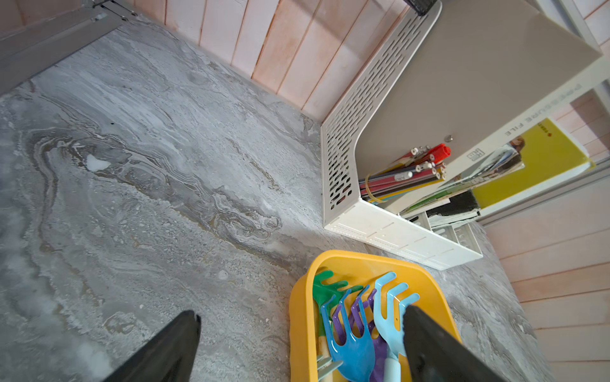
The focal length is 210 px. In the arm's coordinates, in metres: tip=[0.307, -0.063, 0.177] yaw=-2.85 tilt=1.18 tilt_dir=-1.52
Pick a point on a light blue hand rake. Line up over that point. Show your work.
Light blue hand rake: pixel (392, 336)
Where the gripper would land: (215, 345)
Gap right in the image ≈ 0.189 m
Gap up in the image ≈ 0.010 m
Image right, in the arm's axes = (cos(yaw), sin(yaw)) = (cos(-2.85), sin(-2.85)) = (-0.958, -0.287)
Image up, in the arm's axes = (-sin(yaw), cos(yaw)) = (0.287, -0.958)
Move = gap right × image right + gap up × image up = 0.189 × (-0.958, -0.287) + 0.010 × (0.287, -0.958) = (-0.178, -0.064) m
Goal = tip + move = (0.307, -0.063) + (-0.178, -0.064) = (0.129, -0.127) m
Length of the move = √((-0.178)² + (-0.064)²) = 0.189 m
Lined up before moving (within 0.02 m)? 0.189 ≥ 0.02, so no
